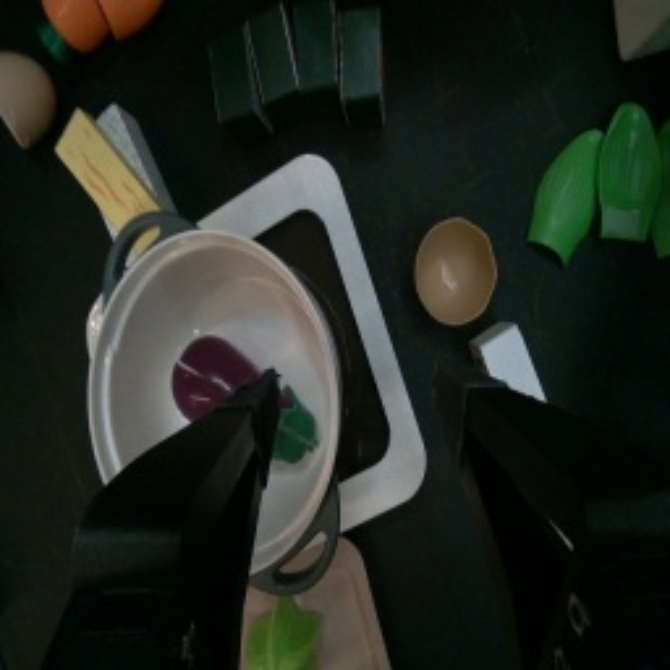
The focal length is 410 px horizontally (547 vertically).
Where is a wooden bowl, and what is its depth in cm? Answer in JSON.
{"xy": [459, 263], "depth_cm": 21.6}
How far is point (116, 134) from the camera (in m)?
0.237
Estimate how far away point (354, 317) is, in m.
0.233
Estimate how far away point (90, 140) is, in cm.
23.3
